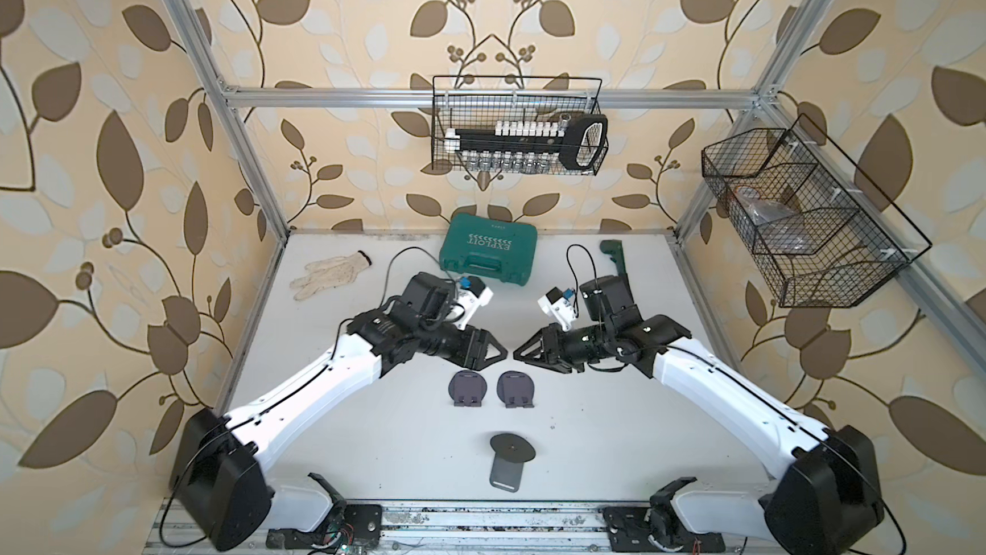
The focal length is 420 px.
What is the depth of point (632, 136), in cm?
101.7
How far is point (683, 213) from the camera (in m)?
1.198
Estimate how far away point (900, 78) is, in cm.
65.9
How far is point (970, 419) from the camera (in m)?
0.569
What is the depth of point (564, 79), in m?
0.917
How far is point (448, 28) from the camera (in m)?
0.835
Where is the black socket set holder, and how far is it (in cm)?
(515, 146), 85.5 cm
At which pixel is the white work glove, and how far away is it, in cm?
(334, 271), 112.7 cm
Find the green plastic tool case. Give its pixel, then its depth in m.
(470, 242), 1.135 m
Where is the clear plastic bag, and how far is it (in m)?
(779, 229), 0.715 m
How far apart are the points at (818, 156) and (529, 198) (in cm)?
61.6
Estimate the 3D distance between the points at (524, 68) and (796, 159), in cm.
56.2
